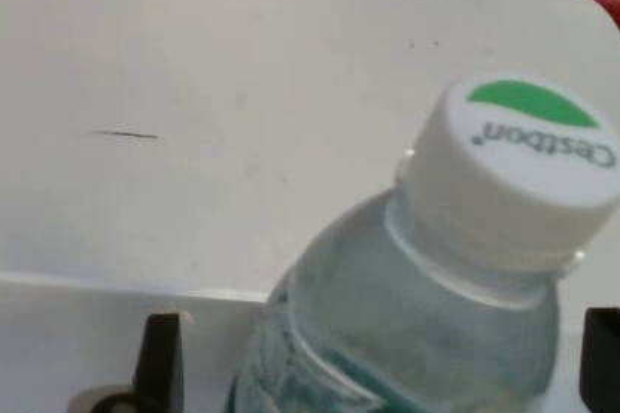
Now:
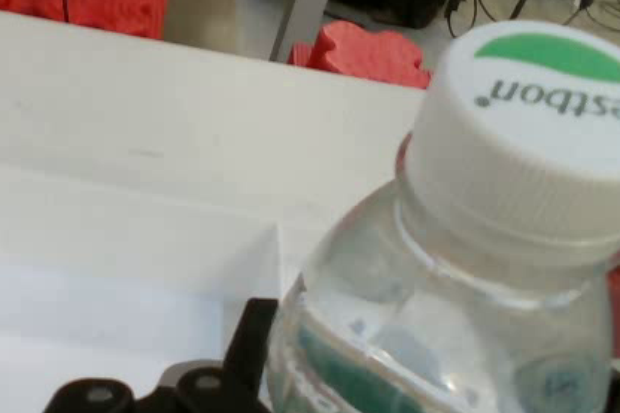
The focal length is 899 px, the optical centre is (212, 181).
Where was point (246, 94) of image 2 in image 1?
[276, 10]
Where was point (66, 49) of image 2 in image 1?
out of view
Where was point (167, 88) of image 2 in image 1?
[150, 9]
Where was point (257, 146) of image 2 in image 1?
[306, 102]
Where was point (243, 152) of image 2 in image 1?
[287, 115]
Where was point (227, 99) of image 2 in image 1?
[247, 20]
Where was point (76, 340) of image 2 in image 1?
out of view
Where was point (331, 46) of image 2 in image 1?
out of view
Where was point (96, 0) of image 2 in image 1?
out of view
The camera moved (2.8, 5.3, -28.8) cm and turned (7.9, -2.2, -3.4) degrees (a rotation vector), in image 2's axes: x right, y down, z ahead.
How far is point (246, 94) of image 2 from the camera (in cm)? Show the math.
Same point in image 1: (276, 10)
Lens distortion: small
With the camera's turn undone = (276, 10) rotated by (-7.9, 2.2, 3.4) degrees = (316, 141)
Parallax in x = 316 − 246 = 70 px
Pixels from centre = 316 − 212 = 104 px
Depth = (focal length × move right − pixels from centre × move ahead) / parallax = (899 × 2.8 − 104 × (-28.8)) / 70 = (2517.2 − (-2995.2)) / 70 = 5512.4 / 70 = 78.7 cm
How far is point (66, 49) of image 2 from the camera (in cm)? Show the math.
Same point in image 1: out of view, so can't triangulate
Depth by eye ≈ 77.1 cm
